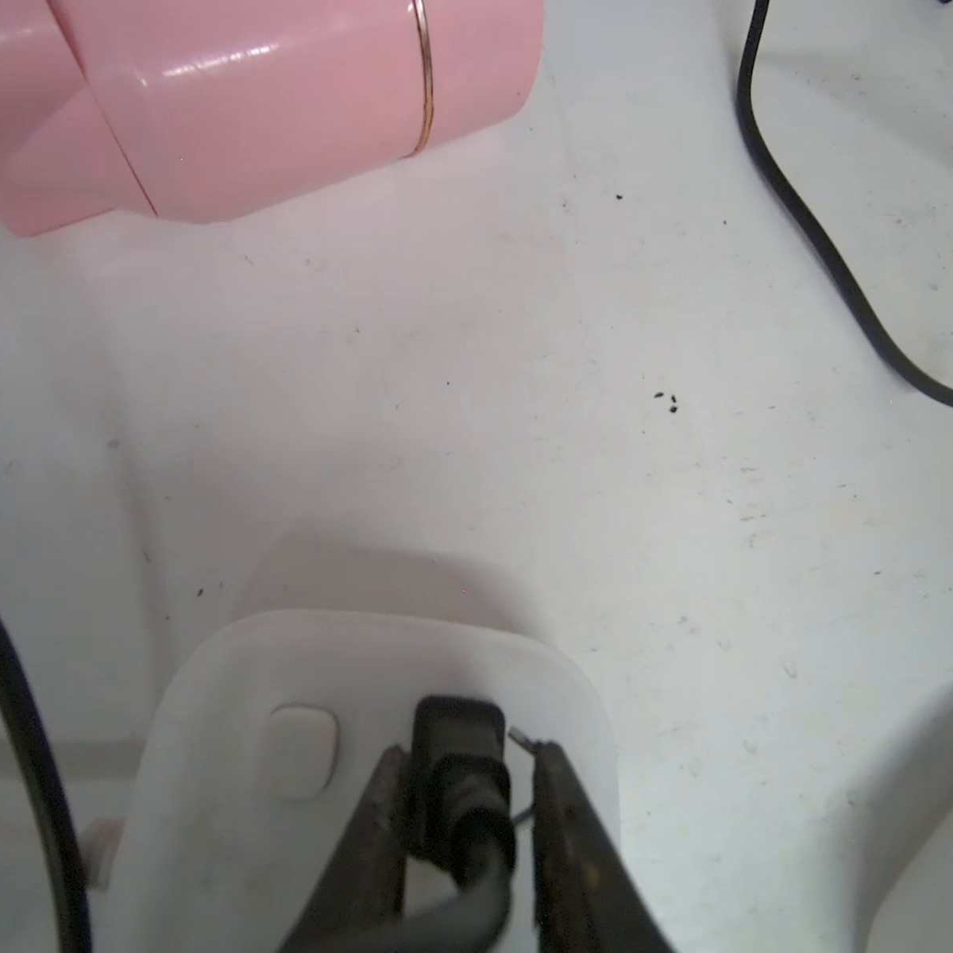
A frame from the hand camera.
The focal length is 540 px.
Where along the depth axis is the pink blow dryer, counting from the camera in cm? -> 13.0 centimeters
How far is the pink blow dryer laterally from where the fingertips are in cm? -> 6.4 centimeters to the left
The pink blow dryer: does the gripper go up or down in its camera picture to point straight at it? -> up
